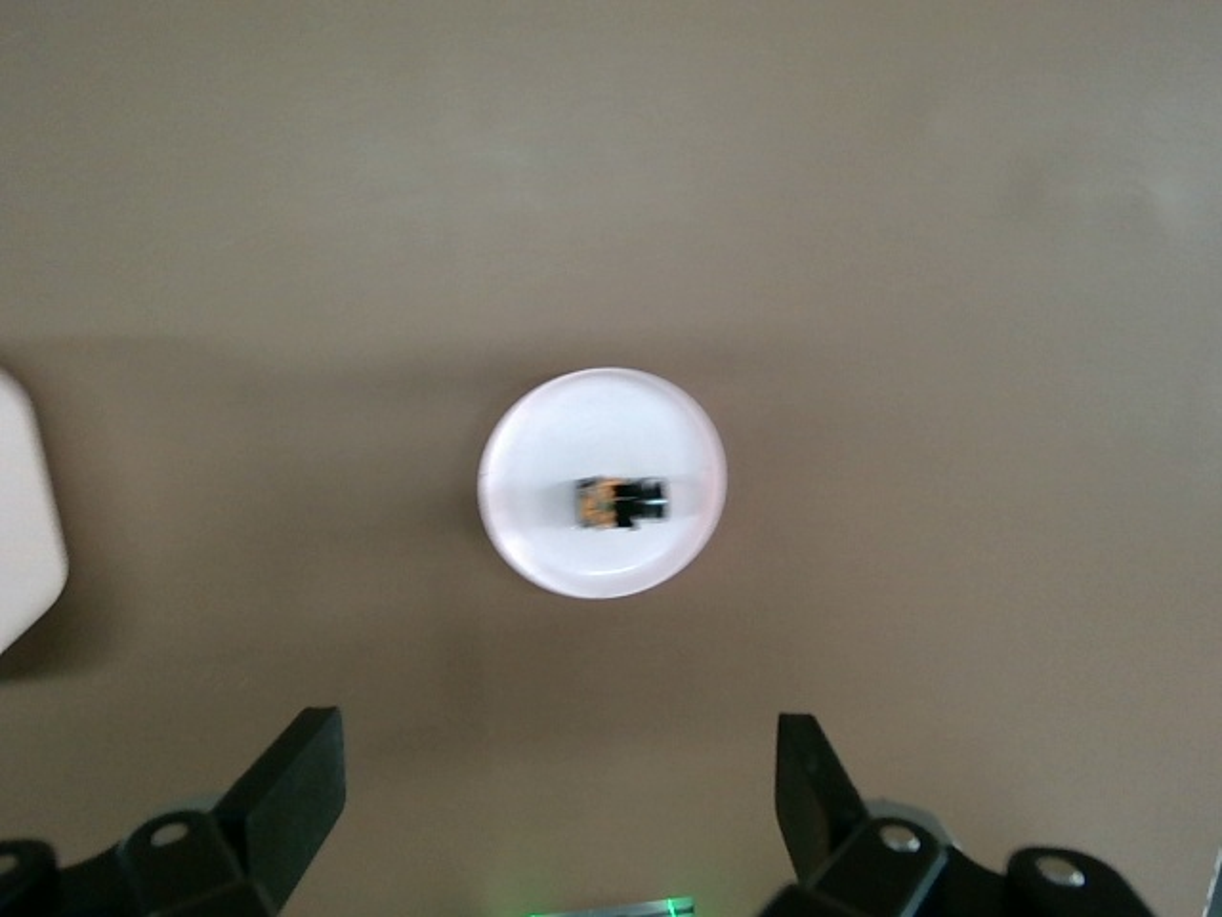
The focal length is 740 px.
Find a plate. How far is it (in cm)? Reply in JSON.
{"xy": [608, 421], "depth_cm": 57.3}
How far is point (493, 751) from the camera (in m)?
0.64
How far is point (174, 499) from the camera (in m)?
0.55
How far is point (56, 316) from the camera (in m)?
0.51
